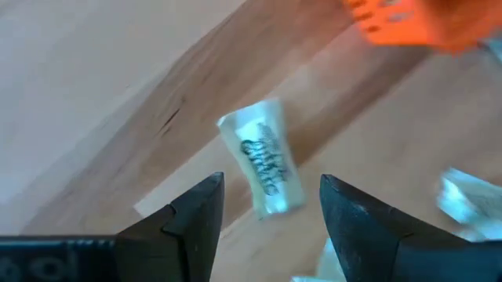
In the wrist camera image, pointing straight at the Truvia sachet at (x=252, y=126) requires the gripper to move up.
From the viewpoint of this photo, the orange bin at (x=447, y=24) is eighty-six millimetres away.
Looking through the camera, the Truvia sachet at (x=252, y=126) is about one hundred thirty-six millimetres away.
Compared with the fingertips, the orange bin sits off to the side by fifty-seven millimetres to the right.
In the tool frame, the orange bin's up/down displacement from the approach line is sixty-four millimetres up.
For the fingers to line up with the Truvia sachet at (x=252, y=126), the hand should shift eleven millimetres to the left.
